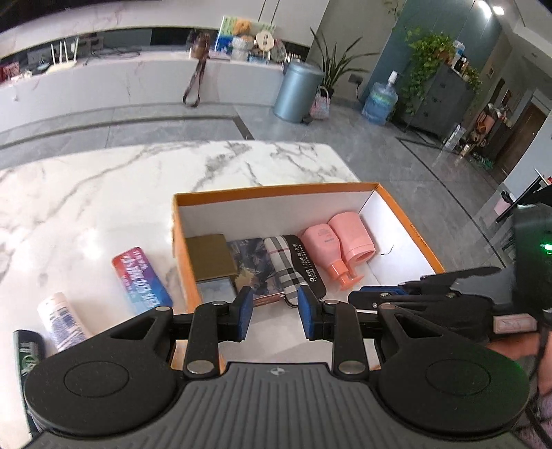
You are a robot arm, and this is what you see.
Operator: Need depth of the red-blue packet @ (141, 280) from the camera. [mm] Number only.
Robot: 273
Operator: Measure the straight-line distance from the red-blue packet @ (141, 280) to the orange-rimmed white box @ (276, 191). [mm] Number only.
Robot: 192
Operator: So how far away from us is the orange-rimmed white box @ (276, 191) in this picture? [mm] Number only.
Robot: 294
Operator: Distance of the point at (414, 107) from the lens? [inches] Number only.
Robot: 88.4
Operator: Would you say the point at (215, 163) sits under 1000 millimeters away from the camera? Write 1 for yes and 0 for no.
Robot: 1
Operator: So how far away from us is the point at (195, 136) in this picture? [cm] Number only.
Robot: 124.4
